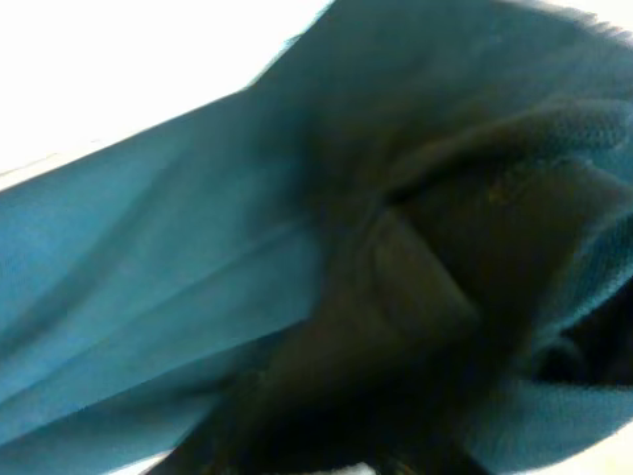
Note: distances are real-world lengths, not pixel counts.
How much is the distance from the spot at pixel (348, 62) to the spot at pixel (257, 144)? No need to be exact. Tell me briefly. -> roughly 43 mm
I want to know how far the spot at pixel (54, 42) is from the camera. No need to be exact. Tell me briefly. -> Depth: 145 mm.
Compared with the spot at pixel (52, 329), is the spot at pixel (468, 102) farther from the camera? -> Nope.
What is the true 3D distance from the spot at pixel (178, 48) to the spot at pixel (52, 329)? No need to be exact. Tell me briefly. -> My estimate is 120 mm.
